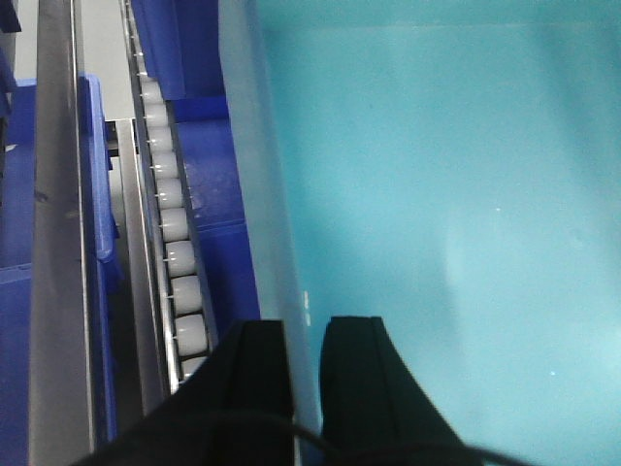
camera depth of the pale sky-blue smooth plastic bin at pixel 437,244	0.21 metres
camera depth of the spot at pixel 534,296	0.21 metres
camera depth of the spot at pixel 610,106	0.26 metres
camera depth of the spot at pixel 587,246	0.23 metres
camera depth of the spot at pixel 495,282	0.21 metres
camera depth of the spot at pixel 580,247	0.23 metres
